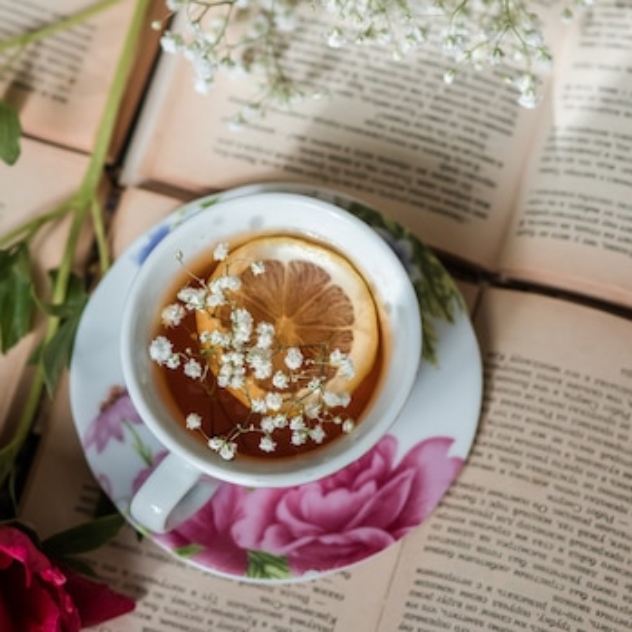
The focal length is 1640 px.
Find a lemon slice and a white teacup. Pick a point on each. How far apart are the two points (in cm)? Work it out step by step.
Lemon slice: at (299, 312), depth ~ 52.8 cm
White teacup: at (156, 402), depth ~ 50.7 cm
Difference across the image ~ 5.2 cm
Depth difference = 52.8 - 50.7 = 2.1 cm
Distance = sqrt(difference across the image**2 + depth difference**2) = sqrt(5.2**2 + 2.1**2) = 5.6 cm
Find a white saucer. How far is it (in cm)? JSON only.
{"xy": [317, 506], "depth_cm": 53.9}
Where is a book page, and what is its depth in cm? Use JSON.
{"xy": [344, 129], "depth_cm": 56.7}
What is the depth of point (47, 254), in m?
0.564
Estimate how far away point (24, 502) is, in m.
0.553
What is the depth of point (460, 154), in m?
0.564
